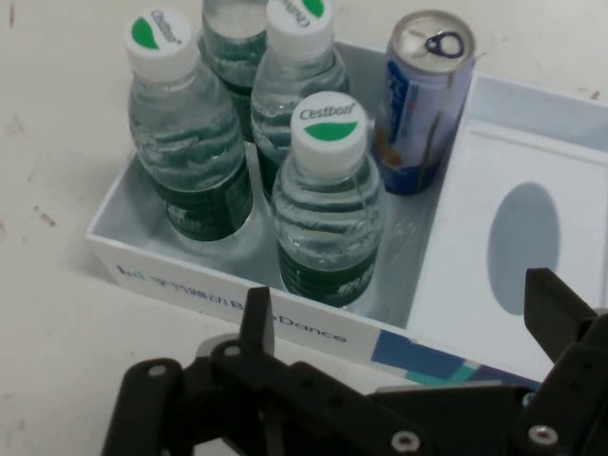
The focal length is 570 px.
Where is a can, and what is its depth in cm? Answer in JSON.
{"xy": [422, 100], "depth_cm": 33.8}
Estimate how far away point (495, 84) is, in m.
0.389
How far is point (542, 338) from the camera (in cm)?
17.0
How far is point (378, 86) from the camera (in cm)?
42.4
